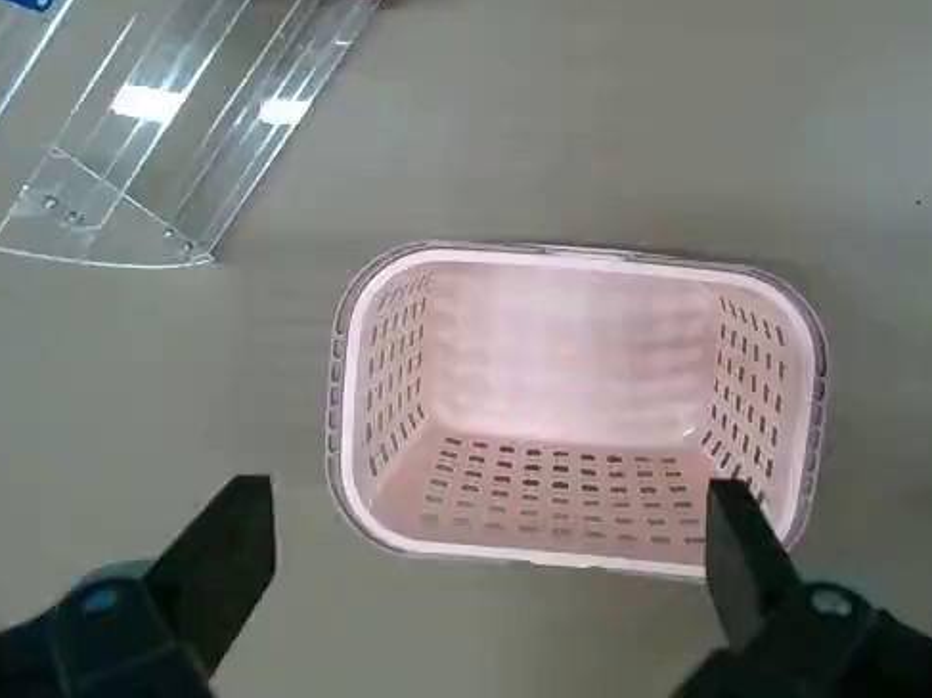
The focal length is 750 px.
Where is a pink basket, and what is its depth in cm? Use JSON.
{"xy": [540, 406], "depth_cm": 62.4}
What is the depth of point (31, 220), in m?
0.616
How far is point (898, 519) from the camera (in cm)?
63.3
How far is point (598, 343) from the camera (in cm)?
61.7
